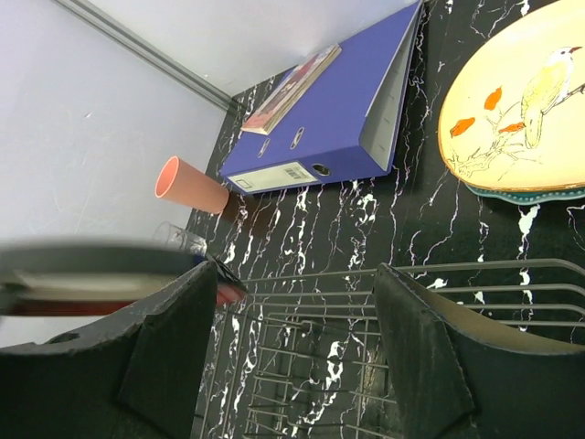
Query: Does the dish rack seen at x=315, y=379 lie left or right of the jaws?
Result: right
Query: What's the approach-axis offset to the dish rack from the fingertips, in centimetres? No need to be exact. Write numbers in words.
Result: five centimetres
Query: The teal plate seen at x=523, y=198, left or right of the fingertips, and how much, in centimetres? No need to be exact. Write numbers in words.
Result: right by twenty centimetres
